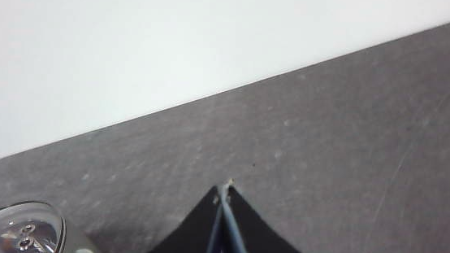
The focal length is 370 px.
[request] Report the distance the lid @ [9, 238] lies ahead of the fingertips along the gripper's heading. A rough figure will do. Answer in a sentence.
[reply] Along the gripper's pointing direction, the lid @ [9, 238] lies ahead of the fingertips by 0.26m.
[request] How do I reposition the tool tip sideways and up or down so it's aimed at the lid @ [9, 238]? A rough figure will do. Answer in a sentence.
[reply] In the wrist camera view, aligning the jaws with the lid @ [9, 238] takes a move of 0.26m left and 0.22m down.
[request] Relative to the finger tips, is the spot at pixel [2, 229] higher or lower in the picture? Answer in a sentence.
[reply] The spot at pixel [2, 229] is lower in the picture.
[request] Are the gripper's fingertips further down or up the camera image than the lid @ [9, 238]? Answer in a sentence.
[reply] In the camera image, the gripper's fingertips appear further up.
